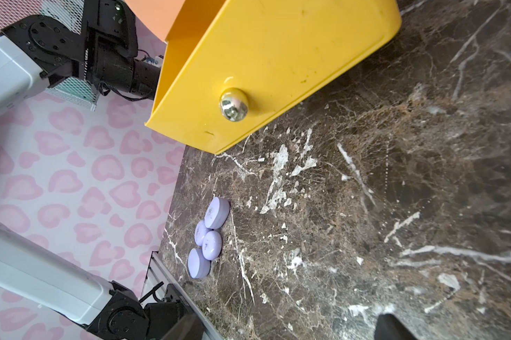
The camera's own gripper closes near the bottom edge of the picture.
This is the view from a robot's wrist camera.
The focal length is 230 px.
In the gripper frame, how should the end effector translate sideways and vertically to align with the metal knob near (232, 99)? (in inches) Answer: 1.5 inches to the left, then 2.8 inches up
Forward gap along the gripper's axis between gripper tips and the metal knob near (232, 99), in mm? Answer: approx. 120 millimetres
